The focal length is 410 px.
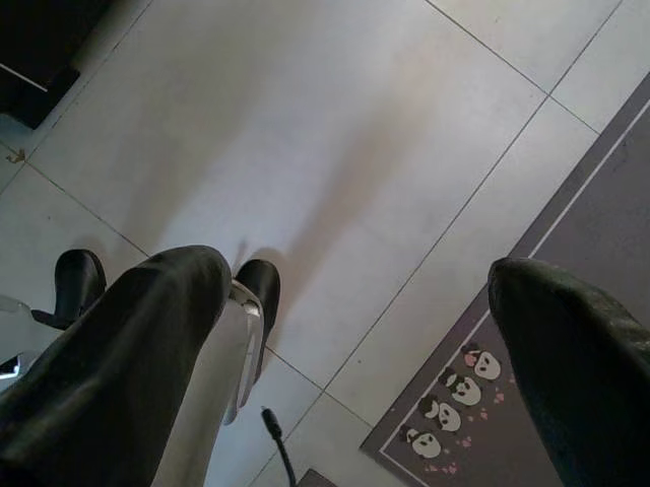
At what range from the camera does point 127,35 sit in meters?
0.616

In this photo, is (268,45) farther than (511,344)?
Yes

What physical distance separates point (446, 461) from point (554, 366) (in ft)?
2.187

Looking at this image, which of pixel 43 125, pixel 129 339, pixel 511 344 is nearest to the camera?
pixel 129 339

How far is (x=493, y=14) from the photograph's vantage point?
60.5 centimetres

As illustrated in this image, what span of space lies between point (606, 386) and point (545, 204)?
2.040 ft

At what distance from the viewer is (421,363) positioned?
630 millimetres

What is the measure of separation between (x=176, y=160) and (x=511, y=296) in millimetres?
609

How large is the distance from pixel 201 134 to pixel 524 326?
60.8cm

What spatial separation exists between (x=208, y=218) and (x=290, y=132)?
181 mm

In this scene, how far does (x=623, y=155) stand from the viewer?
0.615 m

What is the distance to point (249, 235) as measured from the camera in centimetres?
62.5

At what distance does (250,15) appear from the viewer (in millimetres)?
608

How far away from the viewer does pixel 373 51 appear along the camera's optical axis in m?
0.611

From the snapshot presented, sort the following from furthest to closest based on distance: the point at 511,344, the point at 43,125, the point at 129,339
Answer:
the point at 43,125 > the point at 511,344 > the point at 129,339

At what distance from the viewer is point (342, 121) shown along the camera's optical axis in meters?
0.617

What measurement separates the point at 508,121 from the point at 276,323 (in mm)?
469

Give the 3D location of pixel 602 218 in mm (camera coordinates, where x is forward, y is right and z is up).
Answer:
(614, 415, 29)

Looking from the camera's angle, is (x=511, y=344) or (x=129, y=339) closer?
(x=129, y=339)

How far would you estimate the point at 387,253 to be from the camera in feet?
2.078

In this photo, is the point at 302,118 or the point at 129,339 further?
the point at 302,118

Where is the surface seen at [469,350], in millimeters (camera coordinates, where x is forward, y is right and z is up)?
(629, 221, -173)

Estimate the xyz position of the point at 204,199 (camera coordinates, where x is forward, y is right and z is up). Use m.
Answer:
(0.624, -0.183, 0.059)
